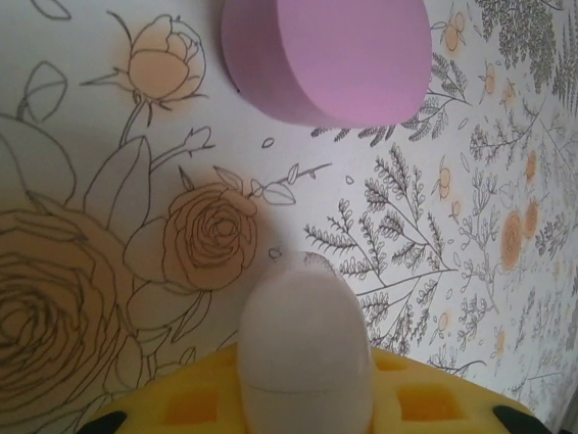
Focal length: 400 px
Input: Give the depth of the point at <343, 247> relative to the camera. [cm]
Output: 13.1 cm or so.
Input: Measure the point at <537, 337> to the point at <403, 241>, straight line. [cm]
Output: It's about 24.2 cm.
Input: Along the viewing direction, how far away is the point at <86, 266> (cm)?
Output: Approximately 7.7 cm.
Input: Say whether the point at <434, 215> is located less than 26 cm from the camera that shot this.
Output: yep
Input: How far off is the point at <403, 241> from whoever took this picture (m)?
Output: I'd say 0.157 m.
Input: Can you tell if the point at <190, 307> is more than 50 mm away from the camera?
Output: yep
